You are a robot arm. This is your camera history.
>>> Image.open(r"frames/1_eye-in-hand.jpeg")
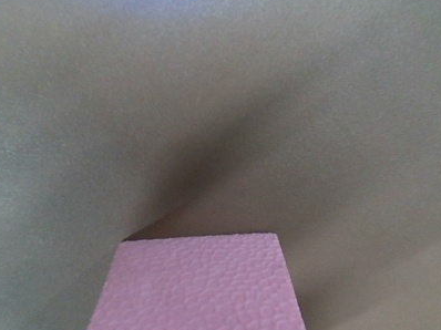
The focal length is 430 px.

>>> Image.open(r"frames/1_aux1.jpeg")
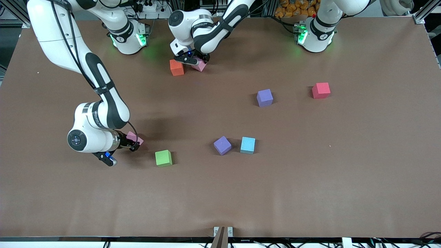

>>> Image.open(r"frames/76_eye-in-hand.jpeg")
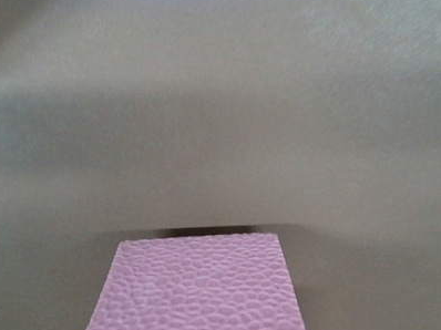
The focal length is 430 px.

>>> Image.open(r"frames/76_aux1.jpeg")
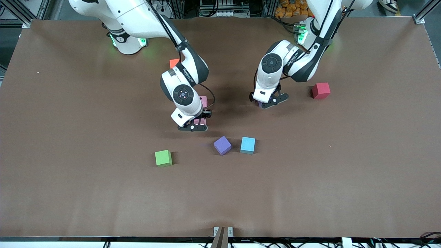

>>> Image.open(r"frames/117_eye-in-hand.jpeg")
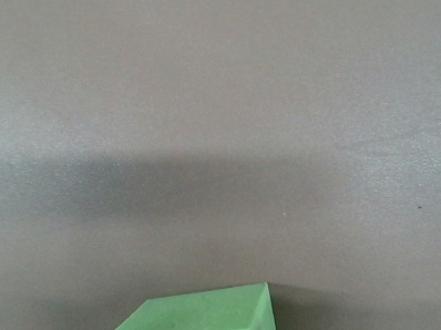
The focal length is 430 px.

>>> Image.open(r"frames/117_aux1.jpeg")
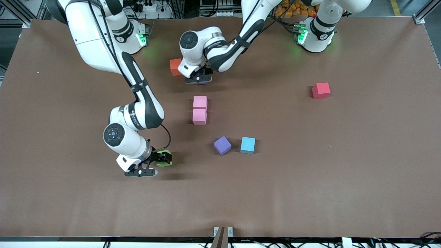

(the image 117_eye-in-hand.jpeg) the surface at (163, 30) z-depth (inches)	8.2
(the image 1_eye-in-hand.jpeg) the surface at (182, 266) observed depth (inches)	5.5
